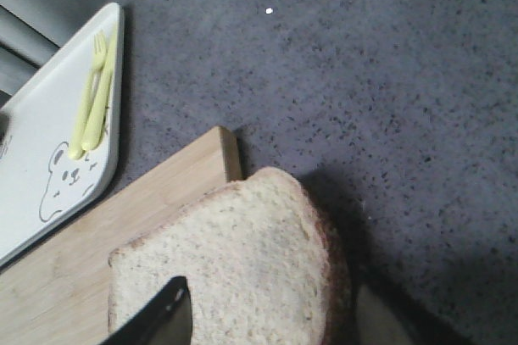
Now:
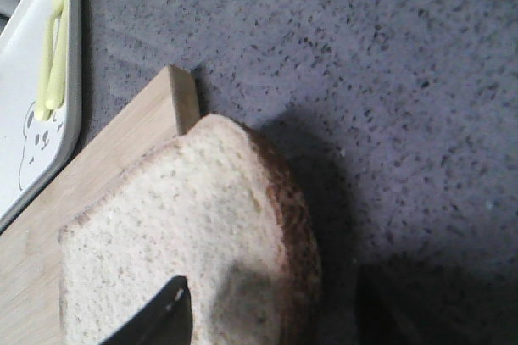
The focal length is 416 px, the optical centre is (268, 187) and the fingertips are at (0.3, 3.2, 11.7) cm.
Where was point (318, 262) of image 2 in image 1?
[349, 279]
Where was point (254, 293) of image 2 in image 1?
[302, 299]
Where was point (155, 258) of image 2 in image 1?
[213, 274]
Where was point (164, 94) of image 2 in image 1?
[214, 147]
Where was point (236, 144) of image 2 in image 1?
[289, 189]
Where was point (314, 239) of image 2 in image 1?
[345, 263]
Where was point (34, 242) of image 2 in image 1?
[63, 267]
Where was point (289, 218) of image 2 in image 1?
[331, 245]
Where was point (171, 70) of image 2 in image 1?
[221, 129]
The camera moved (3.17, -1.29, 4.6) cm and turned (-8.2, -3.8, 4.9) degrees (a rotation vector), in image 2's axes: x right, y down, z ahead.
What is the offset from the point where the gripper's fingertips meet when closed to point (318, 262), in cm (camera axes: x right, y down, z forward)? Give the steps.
Same point in image 1: (349, 279)
Lens distortion: small
With the camera's turn undone = (349, 279) rotated by (8.2, 3.8, -4.9) degrees = (381, 211)
Parallax in x = 381 - 318 = 63 px
Pixels from centre = 381 - 268 = 113 px
Depth = (focal length * move right - pixels from centre * move ahead) / parallax = (416 * 3.17 - 113 * 4.6) / 63 = (1318.72 - 519.8) / 63 = 798.92 / 63 = 12.7 cm
Right of the camera = (x - centre x) * depth / focal length = (318 - 268) * 12.7 / 416 = 1.5 cm
Down from the camera = (y - centre y) * depth / focal length = (262 - 187) * 12.7 / 416 = 2.3 cm
Offset = (right, down, depth) - fingertips = (1.5, 2.3, 12.7) - (0.3, 3.2, 11.7) = (1.2, -0.9, 1.0) cm
Between the fingers? maybe
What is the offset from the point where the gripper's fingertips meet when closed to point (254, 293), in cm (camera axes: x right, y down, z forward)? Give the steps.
Same point in image 1: (302, 299)
Lens distortion: small
With the camera's turn undone = (302, 299) rotated by (8.2, 3.8, -4.9) degrees = (335, 233)
Parallax in x = 335 - 254 = 81 px
Pixels from centre = 335 - 268 = 67 px
Depth = (focal length * move right - pixels from centre * move ahead) / parallax = (416 * 3.17 - 67 * 4.6) / 81 = (1318.72 - 308.2) / 81 = 1010.52 / 81 = 12.5 cm
Right of the camera = (x - centre x) * depth / focal length = (254 - 268) * 12.5 / 416 = -0.4 cm
Down from the camera = (y - centre y) * depth / focal length = (293 - 187) * 12.5 / 416 = 3.2 cm
Offset = (right, down, depth) - fingertips = (-0.4, 3.2, 12.5) - (0.3, 3.2, 11.7) = (-0.7, 0.0, 0.8) cm
Between the fingers? maybe
